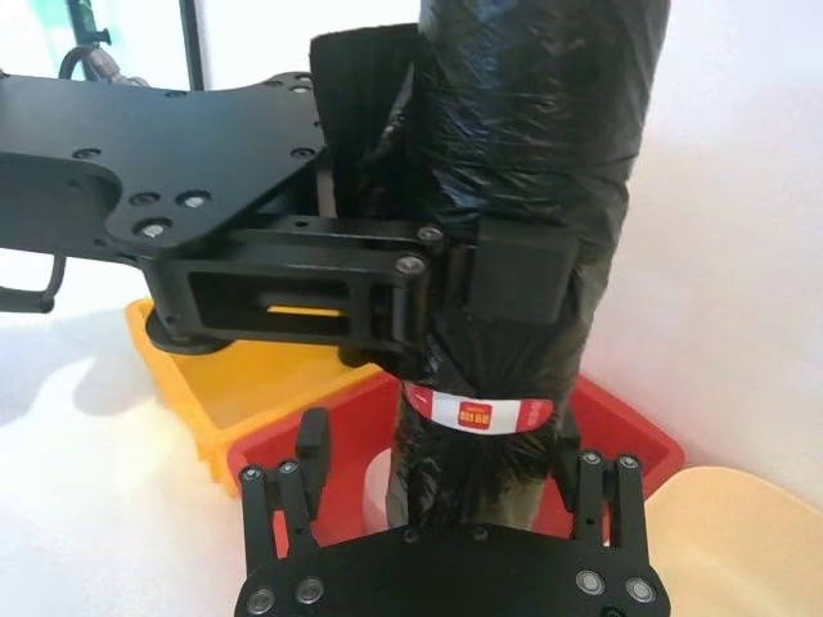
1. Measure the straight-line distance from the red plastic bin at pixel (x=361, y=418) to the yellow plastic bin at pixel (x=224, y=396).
Estimated: 138 mm.
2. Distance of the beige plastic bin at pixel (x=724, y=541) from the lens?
330 mm.
